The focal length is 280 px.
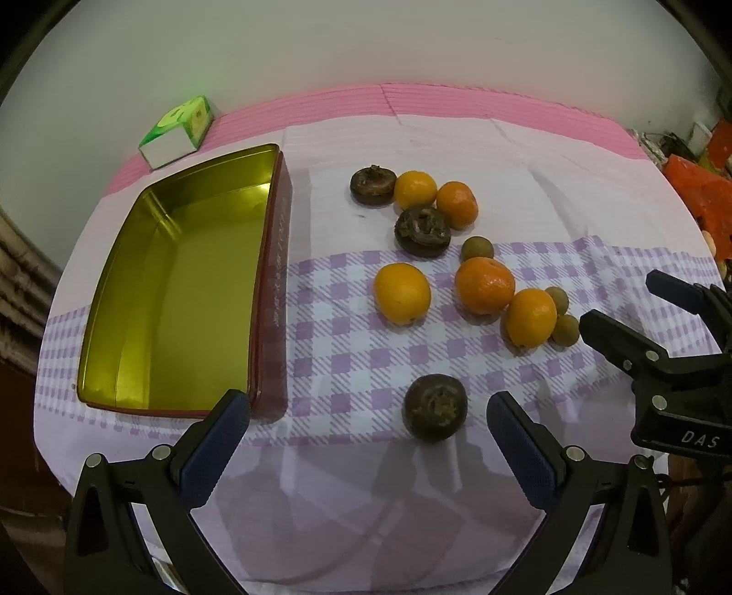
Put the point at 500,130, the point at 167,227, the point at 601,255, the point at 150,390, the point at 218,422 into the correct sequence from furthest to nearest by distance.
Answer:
the point at 500,130 > the point at 167,227 > the point at 601,255 > the point at 150,390 > the point at 218,422

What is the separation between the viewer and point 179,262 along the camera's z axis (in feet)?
0.767

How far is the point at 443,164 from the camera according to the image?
281 mm

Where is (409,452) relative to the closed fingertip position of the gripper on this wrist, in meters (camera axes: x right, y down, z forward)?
(0.027, 0.056, 0.031)

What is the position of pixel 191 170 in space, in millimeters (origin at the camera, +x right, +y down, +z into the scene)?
(-190, -151, 235)

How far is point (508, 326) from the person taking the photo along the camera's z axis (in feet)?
0.589

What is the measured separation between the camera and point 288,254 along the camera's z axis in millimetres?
231

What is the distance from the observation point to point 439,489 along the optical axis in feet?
0.488

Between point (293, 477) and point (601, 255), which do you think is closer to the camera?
point (293, 477)

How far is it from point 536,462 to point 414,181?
0.226m

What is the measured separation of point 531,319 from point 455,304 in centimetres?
6.0

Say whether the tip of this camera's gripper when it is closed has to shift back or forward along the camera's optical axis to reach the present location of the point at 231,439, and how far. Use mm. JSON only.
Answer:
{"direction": "back", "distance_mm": 43}

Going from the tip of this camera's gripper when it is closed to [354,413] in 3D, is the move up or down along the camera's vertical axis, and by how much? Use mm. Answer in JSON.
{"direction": "down", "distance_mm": 32}

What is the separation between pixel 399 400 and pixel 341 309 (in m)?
0.077

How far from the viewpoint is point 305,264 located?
0.225 meters

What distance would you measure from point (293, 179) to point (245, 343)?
0.186 m

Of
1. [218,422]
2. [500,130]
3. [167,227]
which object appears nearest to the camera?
[218,422]

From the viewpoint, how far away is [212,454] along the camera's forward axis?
7.3 centimetres

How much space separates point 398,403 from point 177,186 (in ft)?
1.048

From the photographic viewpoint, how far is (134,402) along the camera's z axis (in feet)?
0.568

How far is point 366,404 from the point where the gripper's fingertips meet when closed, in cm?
5.3

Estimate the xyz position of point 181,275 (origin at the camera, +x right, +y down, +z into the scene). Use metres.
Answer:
(-0.178, -0.033, 0.227)

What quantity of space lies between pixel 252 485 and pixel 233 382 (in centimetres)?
7.6

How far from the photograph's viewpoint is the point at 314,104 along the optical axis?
369 mm

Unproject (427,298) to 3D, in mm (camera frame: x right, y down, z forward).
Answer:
(41, -7, 184)

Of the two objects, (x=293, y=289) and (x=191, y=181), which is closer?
(x=293, y=289)

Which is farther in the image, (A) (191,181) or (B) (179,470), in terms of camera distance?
(A) (191,181)
